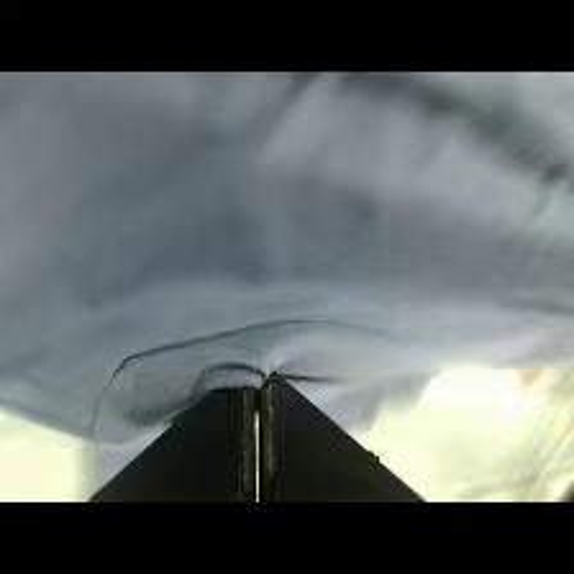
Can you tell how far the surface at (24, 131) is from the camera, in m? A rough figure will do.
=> 0.17 m
